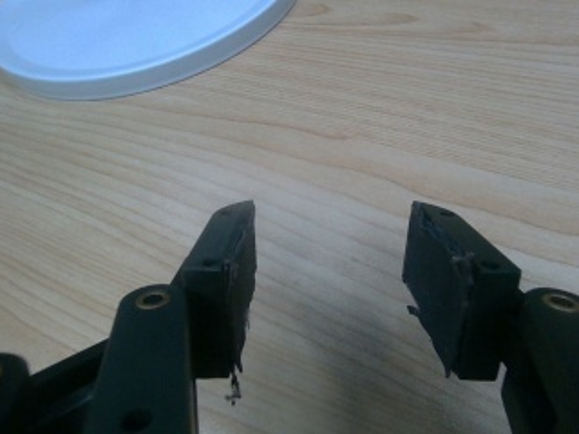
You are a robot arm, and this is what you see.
(1) The point at [82, 320] to the point at [560, 299], how far?
A: 68 millimetres
B: 138 millimetres
C: 34 millimetres
D: 17 millimetres
Solution: B: 138 millimetres
(2) Along the viewing direction, how far away is the point at [561, 125]?
A: 70 millimetres
B: 152 millimetres
C: 333 millimetres
Solution: B: 152 millimetres
(3) Along the viewing direction, how far away is the point at [560, 299]?
A: 69 millimetres
B: 117 millimetres
C: 41 millimetres
Solution: A: 69 millimetres
(4) From the point at [76, 91], how far is the point at [259, 205]?
A: 278 millimetres
B: 127 millimetres
Solution: B: 127 millimetres
(5) which is deeper the point at [82, 320] or the point at [183, 281]
A: the point at [82, 320]
B: the point at [183, 281]
Solution: A: the point at [82, 320]
(6) Estimate how far from the lens the point at [422, 91] is.
A: 20 millimetres
B: 84 millimetres
C: 174 millimetres
D: 41 millimetres
Solution: C: 174 millimetres
(7) quick q: the point at [76, 91] under 90 millimetres from the cam?
A: Yes
B: No
Solution: B: No
(8) depth from camera for the point at [259, 205]
A: 83 millimetres
B: 45 millimetres
C: 152 millimetres
D: 280 millimetres
Solution: C: 152 millimetres
